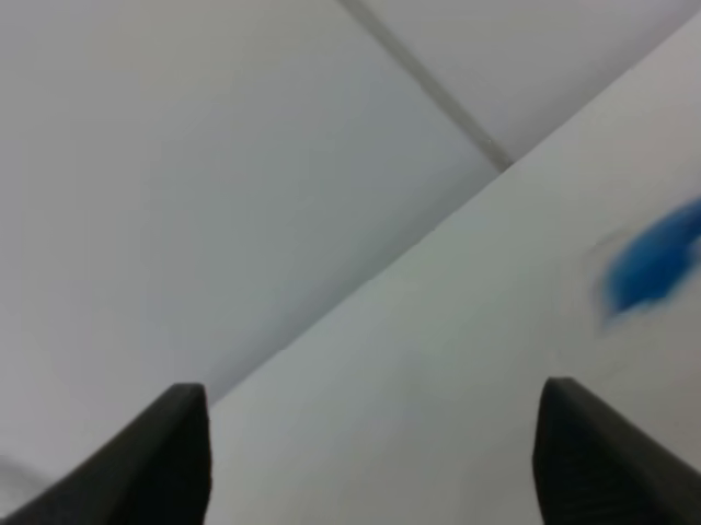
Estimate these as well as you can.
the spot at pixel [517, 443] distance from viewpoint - 24.9 cm
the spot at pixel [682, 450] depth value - 19.6 cm
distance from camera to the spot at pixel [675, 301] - 23.5 cm
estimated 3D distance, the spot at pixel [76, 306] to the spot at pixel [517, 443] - 37.8 cm
